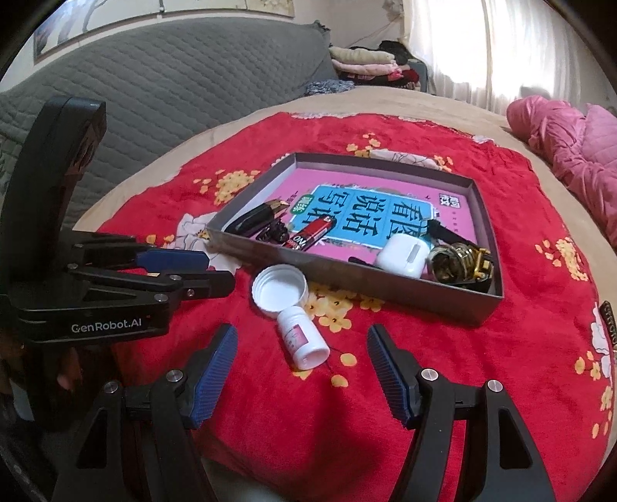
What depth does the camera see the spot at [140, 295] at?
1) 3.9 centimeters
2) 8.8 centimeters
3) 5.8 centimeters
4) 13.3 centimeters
2)
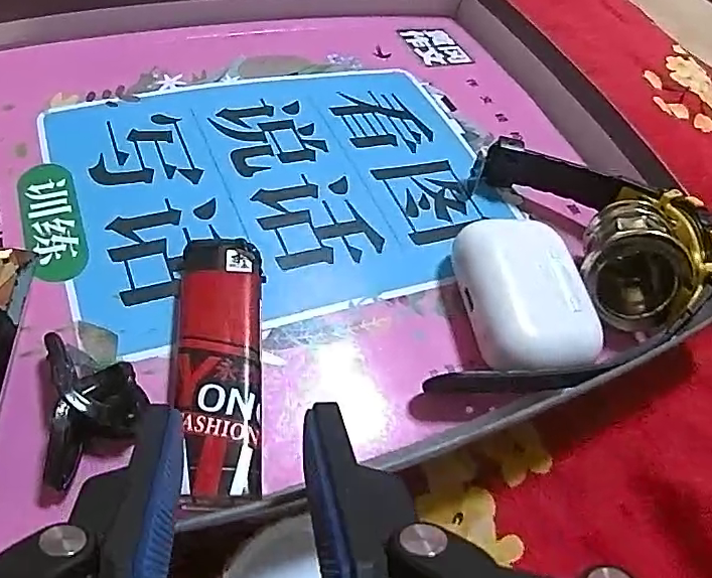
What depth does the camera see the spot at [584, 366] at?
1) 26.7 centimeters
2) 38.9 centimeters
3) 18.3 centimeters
3)
